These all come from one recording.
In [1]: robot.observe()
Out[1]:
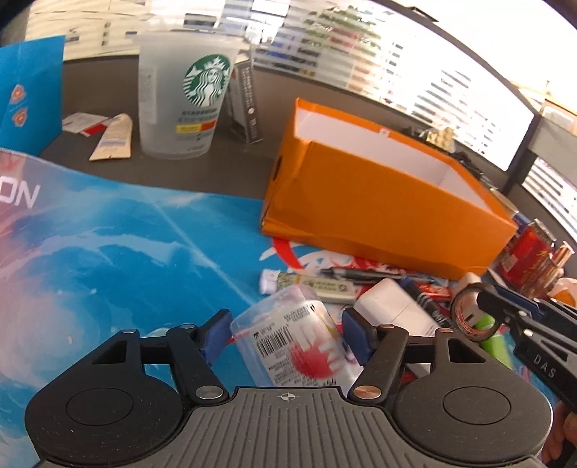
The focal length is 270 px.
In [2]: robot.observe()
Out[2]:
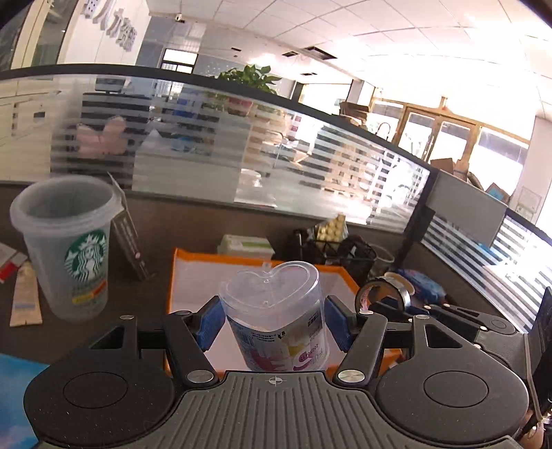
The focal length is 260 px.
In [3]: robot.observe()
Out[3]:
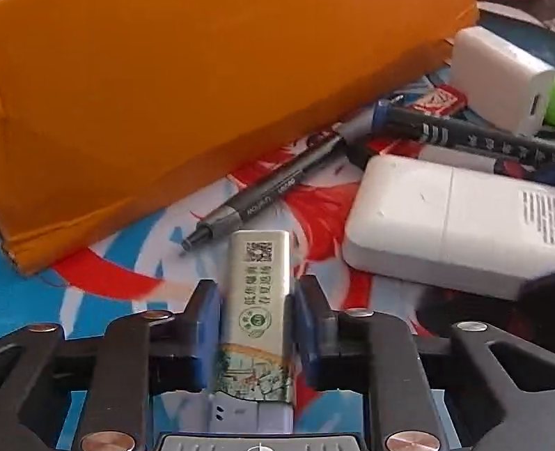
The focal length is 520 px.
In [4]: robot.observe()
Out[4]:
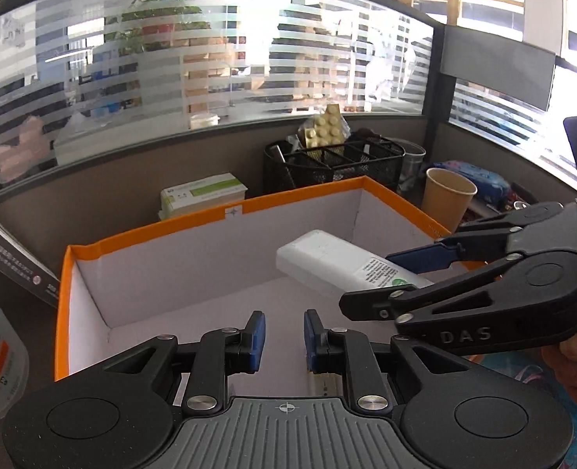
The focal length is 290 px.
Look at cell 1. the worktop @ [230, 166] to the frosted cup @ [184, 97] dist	12.0 cm.
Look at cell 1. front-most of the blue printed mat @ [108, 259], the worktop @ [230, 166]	The blue printed mat.
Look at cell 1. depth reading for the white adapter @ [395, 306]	21.3 cm.
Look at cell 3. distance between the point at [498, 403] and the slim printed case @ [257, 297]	7.2 cm.
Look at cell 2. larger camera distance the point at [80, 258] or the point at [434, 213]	The point at [434, 213].
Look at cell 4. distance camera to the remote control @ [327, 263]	19.1 cm.
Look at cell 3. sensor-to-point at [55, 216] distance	17.7 cm.
